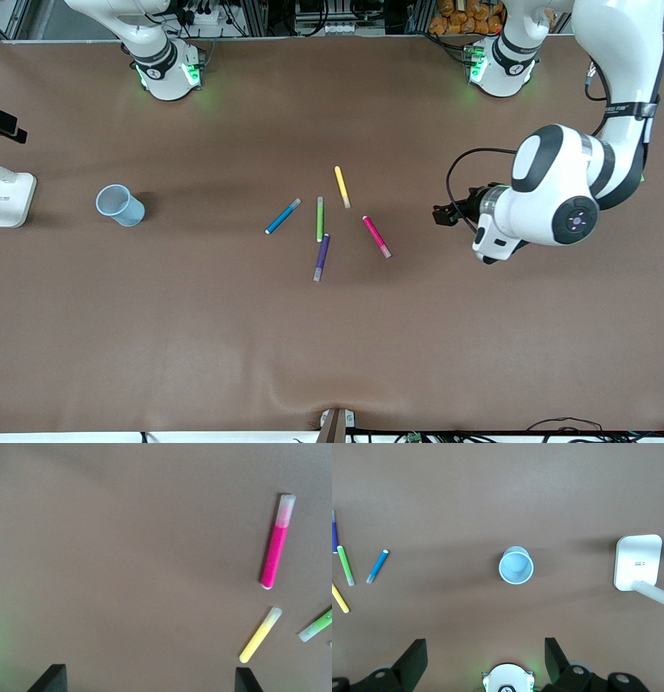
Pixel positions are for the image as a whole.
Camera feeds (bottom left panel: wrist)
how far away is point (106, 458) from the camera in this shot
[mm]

Roughly 301 mm.

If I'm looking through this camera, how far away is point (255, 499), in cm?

32.2 cm, roughly.

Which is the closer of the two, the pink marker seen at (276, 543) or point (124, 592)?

The pink marker seen at (276, 543), by the look of it.

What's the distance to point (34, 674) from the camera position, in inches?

It's roughly 22.0 in from the lens.

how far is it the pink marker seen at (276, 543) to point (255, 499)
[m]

Somewhere around 0.062 m.

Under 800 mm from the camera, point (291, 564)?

Yes.

